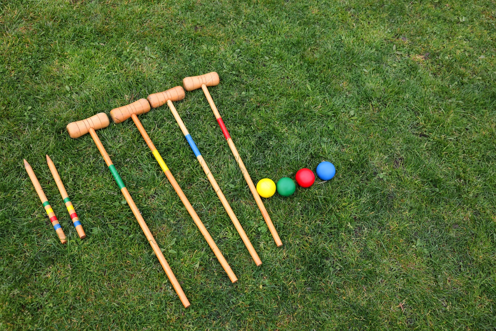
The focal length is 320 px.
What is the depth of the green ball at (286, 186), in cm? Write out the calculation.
Opposite edges: (286, 177), (286, 196)
True span ≈ 18.3 cm
Span in pixels = 196 - 177 = 19 px
Depth = focal length × true span / span in pixels = 320 × 18.3 / 19 = 308.2 cm
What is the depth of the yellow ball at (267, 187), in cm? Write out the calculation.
Opposite edges: (256, 187), (276, 187)
True span ≈ 18.7 cm
Span in pixels = 276 - 256 = 20 px
Depth = focal length × true span / span in pixels = 320 × 18.7 / 20 = 299.2 cm
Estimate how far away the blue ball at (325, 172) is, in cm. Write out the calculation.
Opposite edges: (316, 170), (335, 170)
True span ≈ 18.9 cm
Span in pixels = 335 - 316 = 19 px
Depth = focal length × true span / span in pixels = 320 × 18.9 / 19 = 318.3 cm
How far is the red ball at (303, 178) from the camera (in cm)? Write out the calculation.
Opposite edges: (295, 177), (314, 177)
True span ≈ 18.7 cm
Span in pixels = 314 - 295 = 19 px
Depth = focal length × true span / span in pixels = 320 × 18.7 / 19 = 314.9 cm
